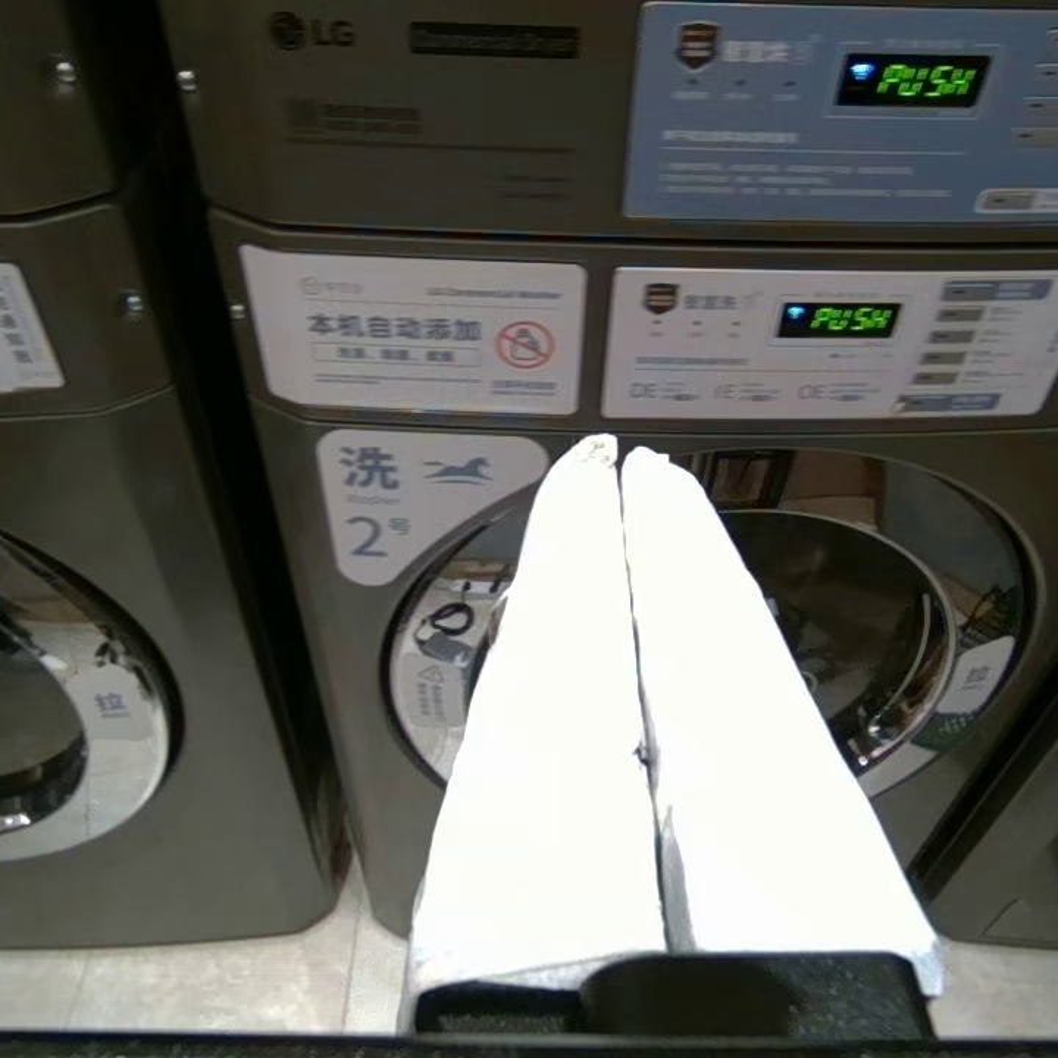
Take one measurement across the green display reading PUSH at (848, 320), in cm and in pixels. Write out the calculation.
Physical size ≈ 6.9 cm
Endpoints: (781, 320), (897, 321)
Size in the image = √((897 − 781)² + (321 − 320)²) = 116 px
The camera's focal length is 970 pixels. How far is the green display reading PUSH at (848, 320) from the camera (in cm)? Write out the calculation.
Depth = focal length × physical size / size in the image = 970 × 6.9 / 116 = 57.7 cm
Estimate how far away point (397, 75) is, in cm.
45.4
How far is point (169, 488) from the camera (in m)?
0.681
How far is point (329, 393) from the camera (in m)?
0.595
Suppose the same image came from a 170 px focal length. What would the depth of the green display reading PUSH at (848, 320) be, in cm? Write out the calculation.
Depth = focal length × physical size / size in the image = 170 × 6.9 / 116 = 10.1 cm
